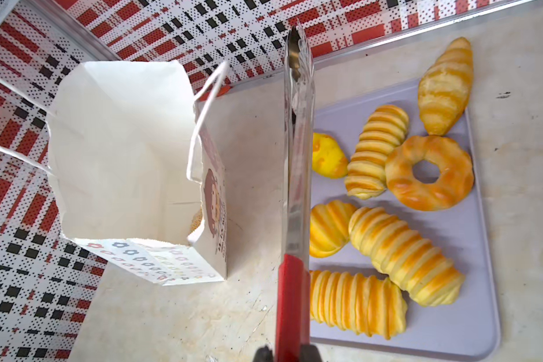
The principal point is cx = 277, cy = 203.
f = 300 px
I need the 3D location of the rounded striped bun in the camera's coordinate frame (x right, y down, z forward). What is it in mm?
(62, 30, 406)
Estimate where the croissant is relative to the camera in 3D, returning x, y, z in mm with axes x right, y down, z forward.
(212, -147, 392)
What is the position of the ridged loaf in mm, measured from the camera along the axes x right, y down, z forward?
(127, -69, 426)
